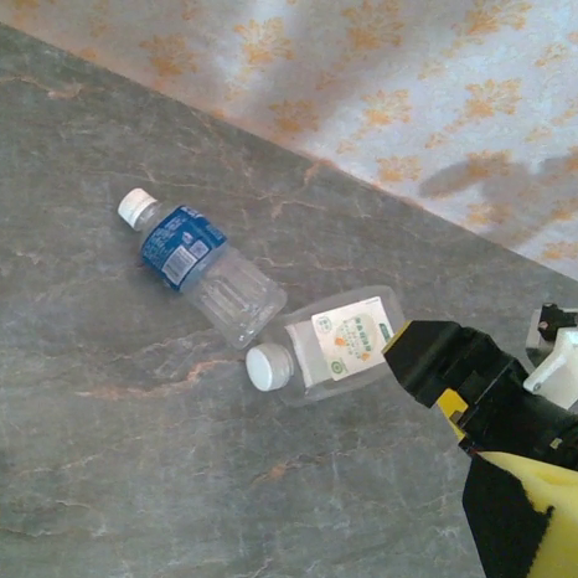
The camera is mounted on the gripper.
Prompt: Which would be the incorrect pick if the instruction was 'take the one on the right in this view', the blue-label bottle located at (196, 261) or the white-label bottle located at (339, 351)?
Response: the blue-label bottle

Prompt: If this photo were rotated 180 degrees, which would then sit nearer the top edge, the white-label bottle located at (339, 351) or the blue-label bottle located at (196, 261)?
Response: the white-label bottle

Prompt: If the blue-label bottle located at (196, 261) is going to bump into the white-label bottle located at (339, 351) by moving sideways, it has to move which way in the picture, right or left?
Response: right

